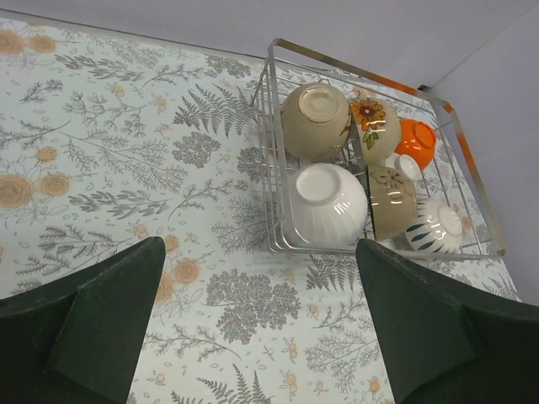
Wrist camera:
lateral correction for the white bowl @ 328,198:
right
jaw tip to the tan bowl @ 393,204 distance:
0.331m
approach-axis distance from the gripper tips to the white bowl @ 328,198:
0.164m
